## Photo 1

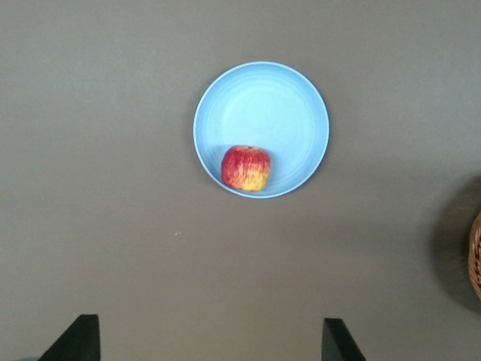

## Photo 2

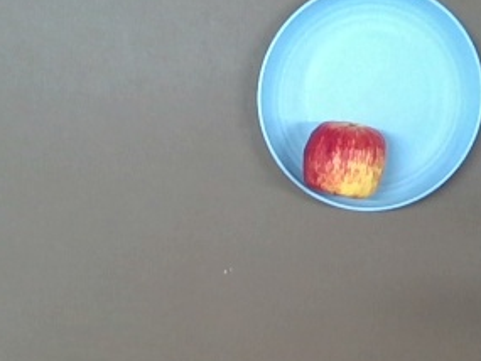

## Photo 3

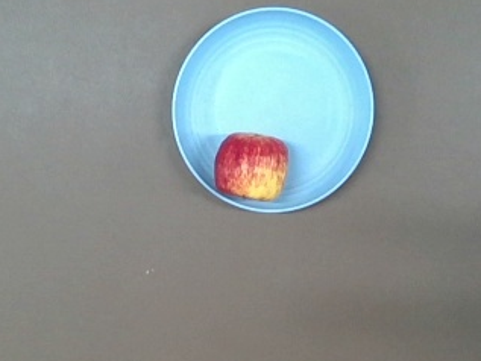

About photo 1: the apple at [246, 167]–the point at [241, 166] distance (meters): 0.007
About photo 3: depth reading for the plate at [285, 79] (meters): 0.606
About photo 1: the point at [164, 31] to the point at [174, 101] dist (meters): 0.103
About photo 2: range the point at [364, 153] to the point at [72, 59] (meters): 0.292
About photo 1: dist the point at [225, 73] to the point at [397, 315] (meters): 0.481
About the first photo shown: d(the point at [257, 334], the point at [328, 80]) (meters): 0.433
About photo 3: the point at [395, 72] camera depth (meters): 0.609
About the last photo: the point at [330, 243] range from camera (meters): 0.624
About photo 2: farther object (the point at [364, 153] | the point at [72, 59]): point at [72, 59]
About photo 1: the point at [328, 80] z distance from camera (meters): 0.571
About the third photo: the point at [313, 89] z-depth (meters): 0.605
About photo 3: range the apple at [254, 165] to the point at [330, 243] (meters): 0.136
